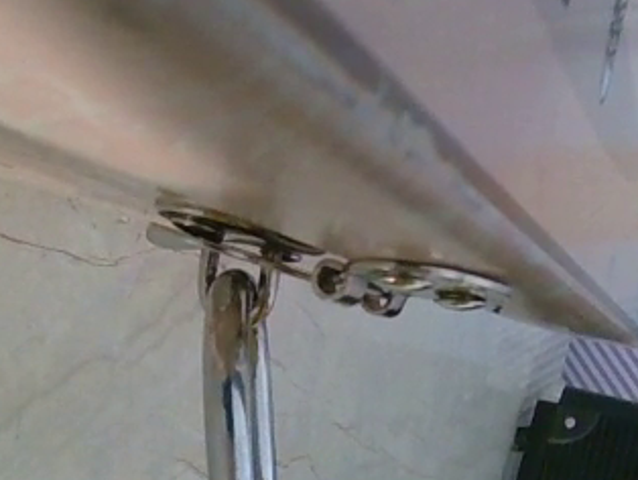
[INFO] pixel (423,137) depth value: 57mm
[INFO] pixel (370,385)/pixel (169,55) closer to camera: Pixel (169,55)
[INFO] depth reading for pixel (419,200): 64mm
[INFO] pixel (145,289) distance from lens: 155mm
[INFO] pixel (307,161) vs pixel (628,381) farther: Pixel (628,381)
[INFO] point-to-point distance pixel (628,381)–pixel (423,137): 656mm
